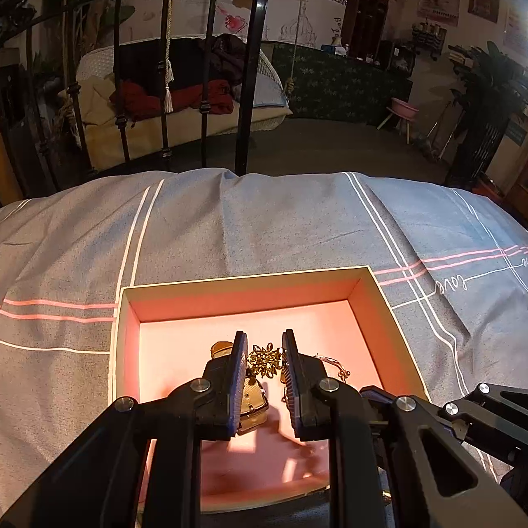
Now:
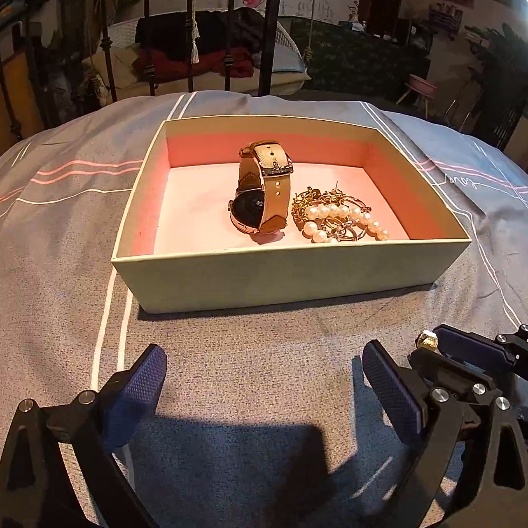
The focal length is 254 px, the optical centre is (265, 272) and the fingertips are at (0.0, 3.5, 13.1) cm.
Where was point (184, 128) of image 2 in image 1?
[146, 293]
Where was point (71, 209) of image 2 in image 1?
[49, 374]
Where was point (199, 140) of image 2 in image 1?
[165, 302]
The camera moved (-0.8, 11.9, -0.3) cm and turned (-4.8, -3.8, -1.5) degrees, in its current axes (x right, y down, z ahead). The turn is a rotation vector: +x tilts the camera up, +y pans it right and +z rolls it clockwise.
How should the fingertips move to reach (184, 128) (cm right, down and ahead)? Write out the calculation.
Match in image 1: (146, 293)
Lens distortion: too large to triangulate
Estimated depth ≈ 17.8 cm
Right of the camera ≈ -6.7 cm
Down from the camera ≈ -12.0 cm
From the fingertips = (right, down, depth) - fingertips = (-6.7, -12.0, 17.8) - (0.0, 3.5, 13.1) = (-6.7, -15.5, 4.7) cm
Would closing now pinch that exact spot? no
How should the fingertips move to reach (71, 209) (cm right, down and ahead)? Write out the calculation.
Match in image 1: (49, 374)
Lens distortion: too large to triangulate
Estimated depth ≈ 16.4 cm
Right of the camera ≈ -16.6 cm
Down from the camera ≈ -5.4 cm
From the fingertips = (right, down, depth) - fingertips = (-16.6, -5.4, 16.4) - (0.0, 3.5, 13.1) = (-16.6, -8.9, 3.3) cm
Would closing now pinch that exact spot? no
